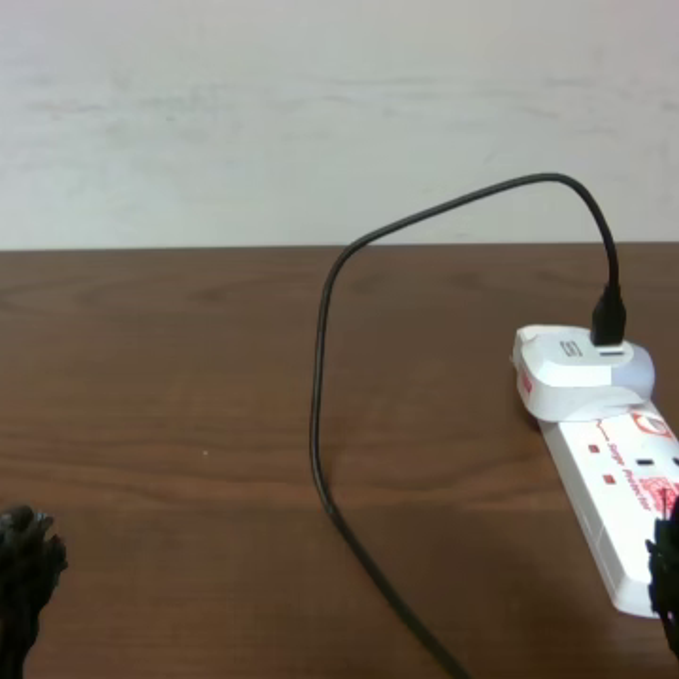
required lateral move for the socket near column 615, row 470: right
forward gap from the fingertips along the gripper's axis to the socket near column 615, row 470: 17.4 cm
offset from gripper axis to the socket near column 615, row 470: right by 13.3 cm, down by 11.3 cm
